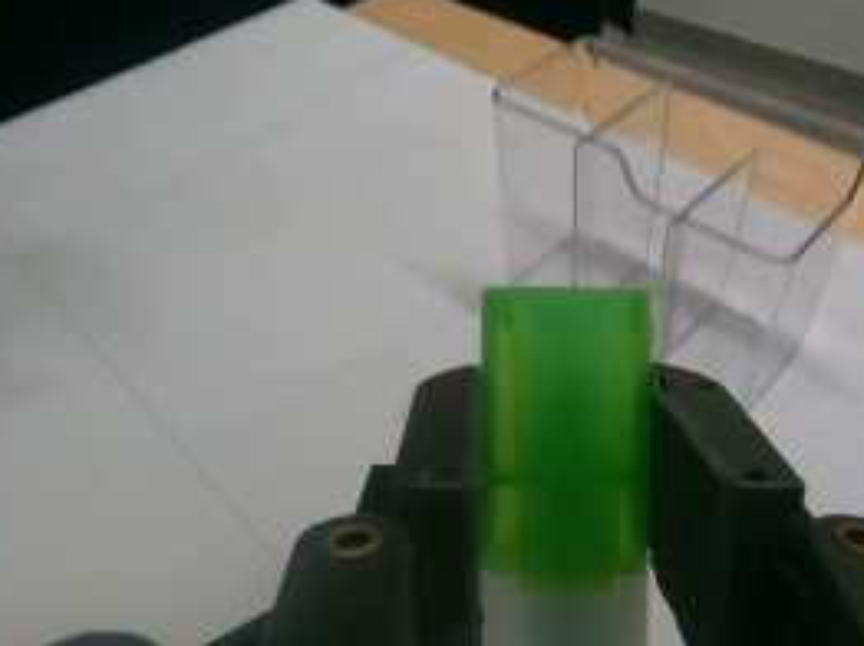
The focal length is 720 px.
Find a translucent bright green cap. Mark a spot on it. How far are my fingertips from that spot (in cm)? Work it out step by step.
Where the fingertips would meet: at (556, 426), depth ≈ 11.2 cm
Translucent bright green cap: at (565, 337), depth ≈ 8.9 cm
Forward = object depth − fingertip depth = 8.9 − 11.2 = -2.3 cm
Right of the fingertips ≈ -0.1 cm
Down from the fingertips ≈ -1.2 cm
Total distance = √(forward² + right² + down²) = √((-2.3)² + (-0.1)² + (-1.2)²) = 2.6 cm
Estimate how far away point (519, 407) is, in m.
0.09
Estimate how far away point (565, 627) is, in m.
0.09
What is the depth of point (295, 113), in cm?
46.4
